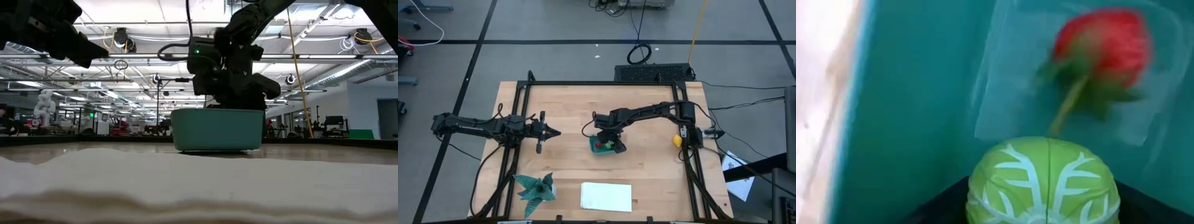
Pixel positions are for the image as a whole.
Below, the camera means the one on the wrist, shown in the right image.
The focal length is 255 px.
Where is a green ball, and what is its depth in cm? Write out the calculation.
Pixel: (1042, 211)
Edges: (965, 208), (1119, 208)
Apparent span = 1119 - 965 = 154 px
True span ~ 4.7 cm
Distance = focal length * true span / apparent span = 255 * 4.7 / 154 = 7.8 cm
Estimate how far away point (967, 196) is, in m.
0.084
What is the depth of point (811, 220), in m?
0.159
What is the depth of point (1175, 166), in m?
0.106
